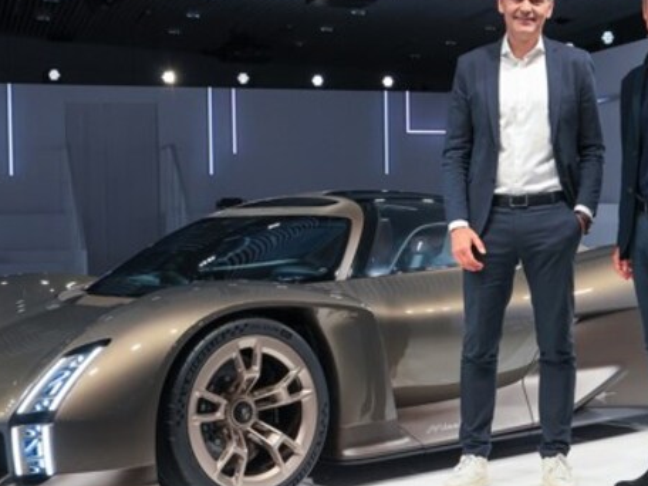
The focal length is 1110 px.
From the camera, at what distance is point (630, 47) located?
1177 centimetres

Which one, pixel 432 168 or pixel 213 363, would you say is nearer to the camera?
pixel 213 363

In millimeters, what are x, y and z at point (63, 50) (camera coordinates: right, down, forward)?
(-3421, -2532, 14804)

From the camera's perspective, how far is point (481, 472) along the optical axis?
130 inches

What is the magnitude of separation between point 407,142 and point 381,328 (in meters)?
11.5

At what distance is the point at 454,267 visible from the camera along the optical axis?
376 cm

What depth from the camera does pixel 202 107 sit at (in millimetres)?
13778

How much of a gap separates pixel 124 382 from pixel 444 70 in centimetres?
1430

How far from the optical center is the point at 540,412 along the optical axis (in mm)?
3317

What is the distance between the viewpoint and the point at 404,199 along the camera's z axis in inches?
155

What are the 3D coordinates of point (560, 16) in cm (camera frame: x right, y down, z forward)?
(277, -265, 1290)

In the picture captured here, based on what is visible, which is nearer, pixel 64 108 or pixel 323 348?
pixel 323 348

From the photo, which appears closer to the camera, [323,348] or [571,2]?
[323,348]

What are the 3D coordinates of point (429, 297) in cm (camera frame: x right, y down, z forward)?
(34, 18, 357)

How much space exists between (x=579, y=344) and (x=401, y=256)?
0.73m

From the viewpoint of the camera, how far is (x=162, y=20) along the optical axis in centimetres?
1325

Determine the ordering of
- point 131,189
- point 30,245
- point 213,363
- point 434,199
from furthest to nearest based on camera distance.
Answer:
point 131,189 > point 30,245 > point 434,199 > point 213,363

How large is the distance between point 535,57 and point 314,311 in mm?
990

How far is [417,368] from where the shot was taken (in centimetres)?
348

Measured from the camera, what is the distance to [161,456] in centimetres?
305

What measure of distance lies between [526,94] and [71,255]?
8.51 m

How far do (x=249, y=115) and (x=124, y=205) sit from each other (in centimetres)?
197

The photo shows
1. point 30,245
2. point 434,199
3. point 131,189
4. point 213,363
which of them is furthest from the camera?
point 131,189
